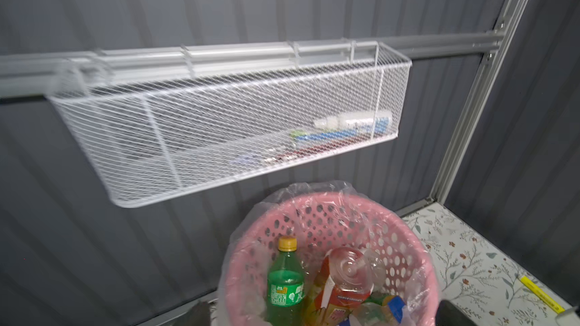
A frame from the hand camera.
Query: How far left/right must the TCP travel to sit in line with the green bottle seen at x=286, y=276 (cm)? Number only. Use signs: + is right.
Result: -4.9
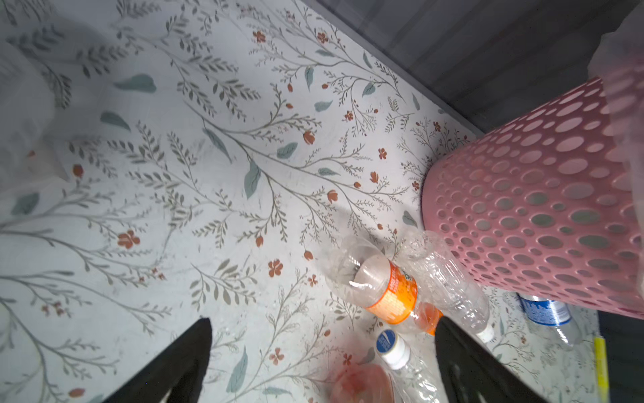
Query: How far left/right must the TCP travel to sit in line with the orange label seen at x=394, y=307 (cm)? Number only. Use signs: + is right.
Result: +7.5
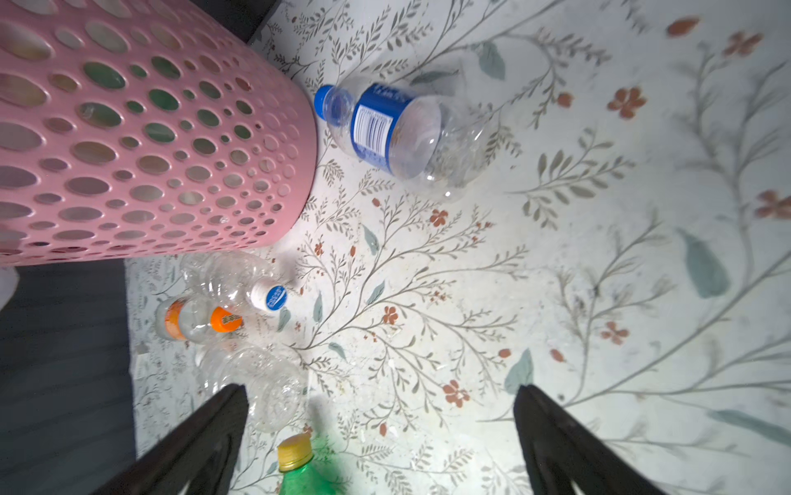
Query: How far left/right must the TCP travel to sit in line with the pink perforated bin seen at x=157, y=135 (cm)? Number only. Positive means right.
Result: -13.9
